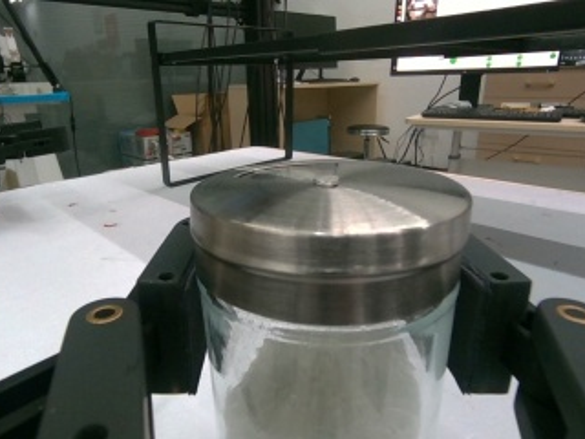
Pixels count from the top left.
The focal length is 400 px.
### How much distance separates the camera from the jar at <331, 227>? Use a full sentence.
In this image, the depth of the jar at <331, 227> is roughly 0.064 metres.

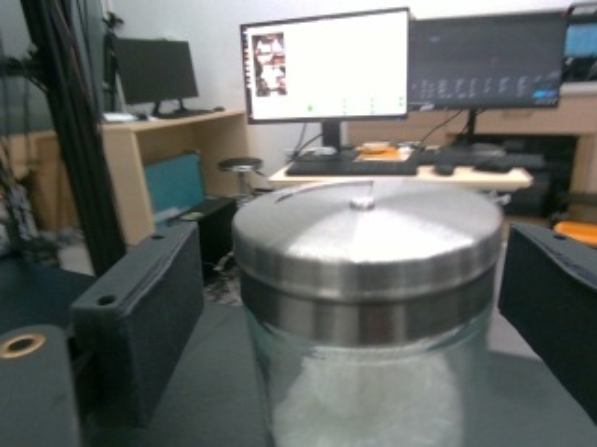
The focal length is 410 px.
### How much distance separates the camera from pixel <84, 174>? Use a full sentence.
In this image, the depth of pixel <84, 174> is roughly 1.232 metres.

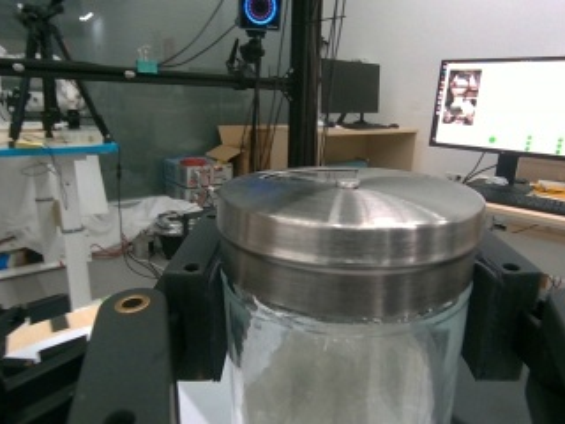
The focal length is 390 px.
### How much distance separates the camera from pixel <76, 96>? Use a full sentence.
In this image, the depth of pixel <76, 96> is roughly 1.763 metres.

